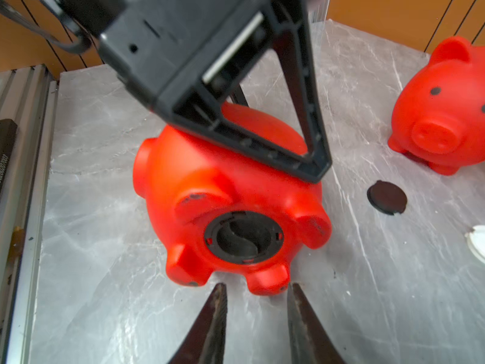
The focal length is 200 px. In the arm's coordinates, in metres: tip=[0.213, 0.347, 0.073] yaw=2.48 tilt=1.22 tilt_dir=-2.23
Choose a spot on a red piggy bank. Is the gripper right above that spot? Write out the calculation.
Red piggy bank: at (236, 215)
Going straight down, the gripper lands at: (258, 323)
Error right in the picture ~ -0.012 m
Error up in the picture ~ 0.028 m
Picture right, in the arm's axes = (cos(yaw), sin(yaw)) = (cos(2.48), sin(2.48)) = (-0.789, 0.614)
Picture up, in the arm's axes = (-sin(yaw), cos(yaw)) = (-0.614, -0.789)
Move = error right * picture right + error up * picture up = -0.012 * (-0.789, 0.614) + 0.028 * (-0.614, -0.789) = (-0.008, -0.029) m
Goal = tip + move = (0.213, 0.347) + (-0.008, -0.029) = (0.205, 0.318) m
Length of the move = sqrt((-0.008)**2 + (-0.029)**2) = 0.030 m
Lined up (within 0.02 m)? 0.030 >= 0.02, so no
